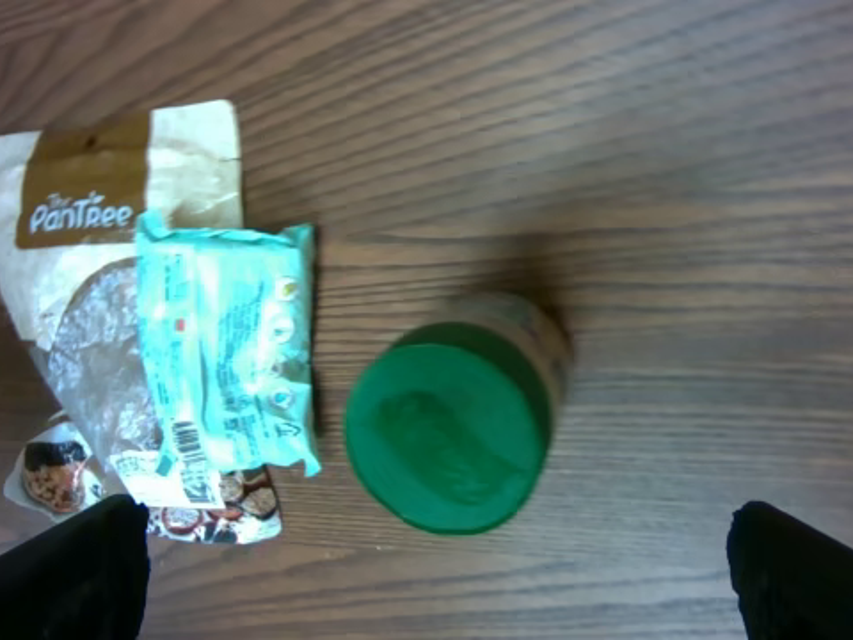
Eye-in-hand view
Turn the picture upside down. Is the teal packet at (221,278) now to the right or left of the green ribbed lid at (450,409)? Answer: right
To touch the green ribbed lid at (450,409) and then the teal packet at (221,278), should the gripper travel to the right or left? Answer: left
